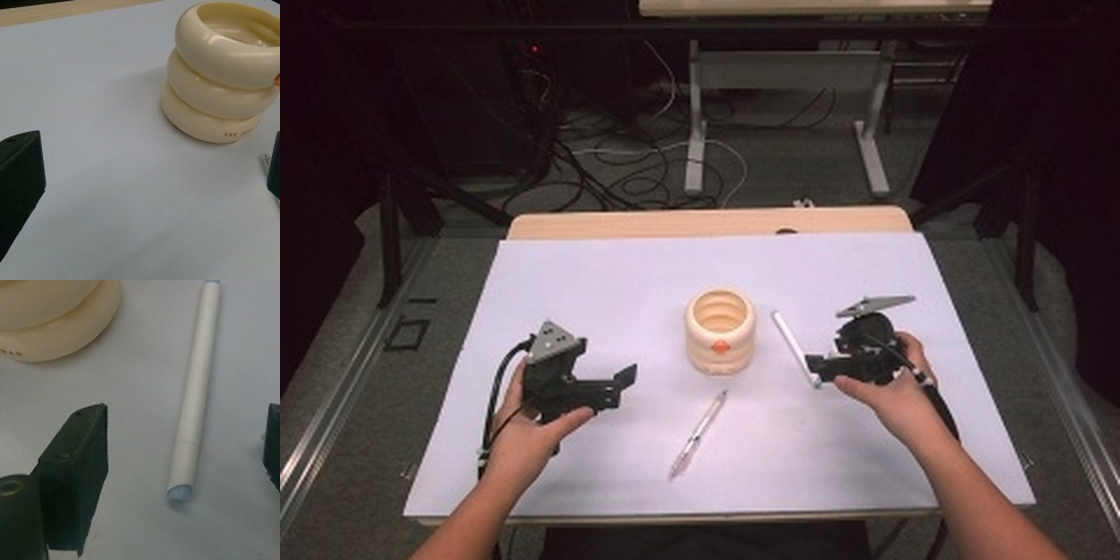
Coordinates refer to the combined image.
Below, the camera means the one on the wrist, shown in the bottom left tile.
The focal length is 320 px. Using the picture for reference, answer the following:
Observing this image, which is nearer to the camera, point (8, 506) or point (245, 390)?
point (8, 506)

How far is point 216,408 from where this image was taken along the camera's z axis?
17.6cm

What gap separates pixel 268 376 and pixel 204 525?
9.1 cm

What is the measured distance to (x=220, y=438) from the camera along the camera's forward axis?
169mm

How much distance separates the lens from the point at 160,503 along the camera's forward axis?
0.16m

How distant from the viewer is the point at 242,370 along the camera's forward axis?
183 mm

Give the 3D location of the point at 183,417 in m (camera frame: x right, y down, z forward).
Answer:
(0.024, -0.002, 0.169)

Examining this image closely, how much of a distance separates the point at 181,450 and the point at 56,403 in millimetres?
81

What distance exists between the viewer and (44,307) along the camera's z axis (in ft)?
0.52

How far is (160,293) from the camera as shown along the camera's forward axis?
0.21 metres

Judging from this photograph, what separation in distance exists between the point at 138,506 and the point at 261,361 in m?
0.11

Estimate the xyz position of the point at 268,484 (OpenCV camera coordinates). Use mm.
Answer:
(64, 32, 156)

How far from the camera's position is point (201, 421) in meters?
0.17

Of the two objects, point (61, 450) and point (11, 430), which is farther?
point (11, 430)

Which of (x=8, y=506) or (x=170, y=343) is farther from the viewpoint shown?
(x=170, y=343)

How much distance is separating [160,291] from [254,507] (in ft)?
0.49

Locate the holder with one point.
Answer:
[24,292]

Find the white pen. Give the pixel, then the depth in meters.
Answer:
(195, 383), 0.174 meters

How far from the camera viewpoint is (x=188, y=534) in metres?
0.15
